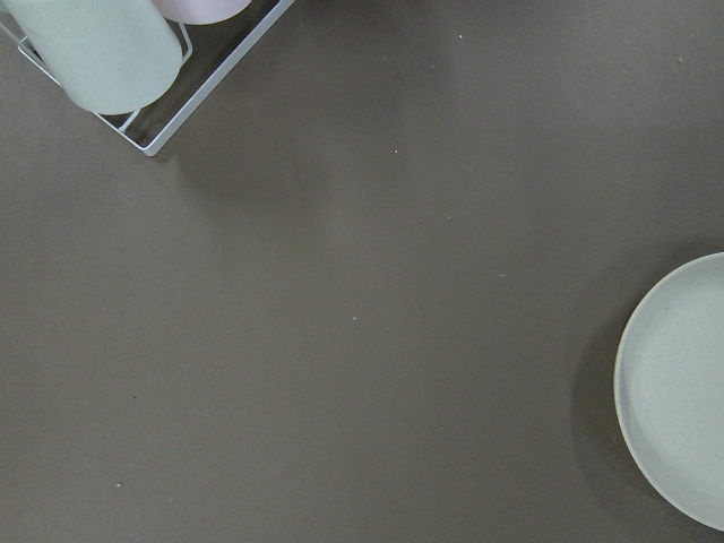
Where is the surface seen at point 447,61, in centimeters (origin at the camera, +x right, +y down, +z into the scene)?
(6.8, -17.1, 42.3)

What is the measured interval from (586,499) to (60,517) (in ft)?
1.243

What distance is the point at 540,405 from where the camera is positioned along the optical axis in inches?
15.44

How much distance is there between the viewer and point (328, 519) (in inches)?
14.85

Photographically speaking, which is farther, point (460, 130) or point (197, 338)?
point (460, 130)

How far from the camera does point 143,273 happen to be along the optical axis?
39.4cm

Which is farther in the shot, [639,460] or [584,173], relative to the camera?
[584,173]

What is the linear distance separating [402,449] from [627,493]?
0.556ft

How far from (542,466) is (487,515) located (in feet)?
0.177

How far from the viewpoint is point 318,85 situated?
0.417 m

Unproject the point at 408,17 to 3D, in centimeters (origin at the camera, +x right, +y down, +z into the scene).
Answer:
(3.8, -20.8, 42.6)

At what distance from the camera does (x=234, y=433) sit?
38.2cm

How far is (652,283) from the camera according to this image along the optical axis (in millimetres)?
407

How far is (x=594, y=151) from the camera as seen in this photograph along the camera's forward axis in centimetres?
41.7

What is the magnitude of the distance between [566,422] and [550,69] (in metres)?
0.278

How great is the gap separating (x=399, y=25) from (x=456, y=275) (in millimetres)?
208

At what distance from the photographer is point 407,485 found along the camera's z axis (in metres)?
0.382

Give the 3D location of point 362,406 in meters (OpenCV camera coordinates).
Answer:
(0.000, 0.097, 0.388)

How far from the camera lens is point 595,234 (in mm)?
409

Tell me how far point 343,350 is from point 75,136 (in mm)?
264

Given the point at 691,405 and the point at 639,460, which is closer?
the point at 639,460
